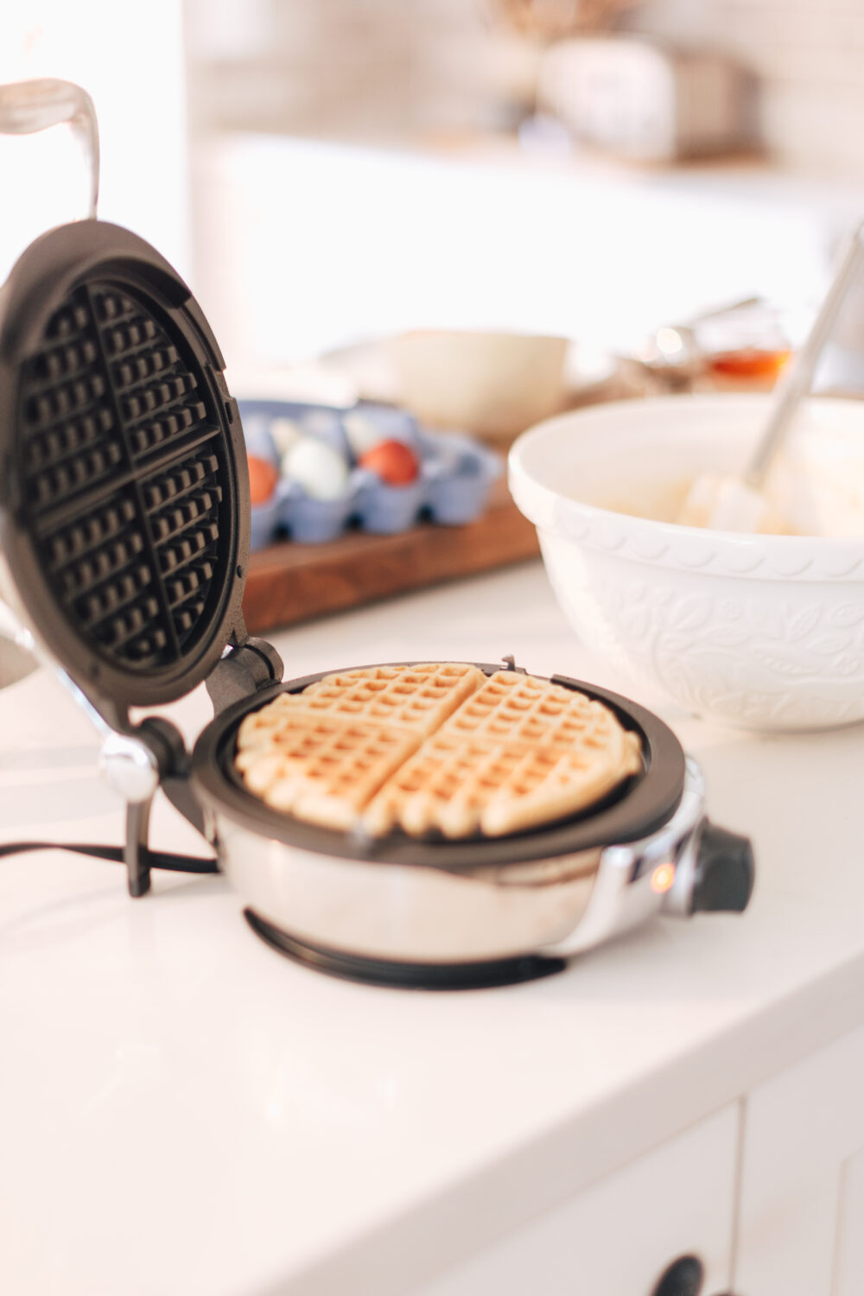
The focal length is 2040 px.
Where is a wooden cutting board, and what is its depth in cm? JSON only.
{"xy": [378, 564], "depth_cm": 132.8}
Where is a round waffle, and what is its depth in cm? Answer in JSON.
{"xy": [434, 752], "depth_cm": 93.1}
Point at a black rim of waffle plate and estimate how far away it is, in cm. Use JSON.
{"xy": [444, 853], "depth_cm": 86.0}
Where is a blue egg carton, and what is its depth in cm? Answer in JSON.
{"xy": [365, 492], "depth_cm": 134.6}
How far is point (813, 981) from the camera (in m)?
0.919
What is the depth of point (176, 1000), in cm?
91.0
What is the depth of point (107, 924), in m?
0.960
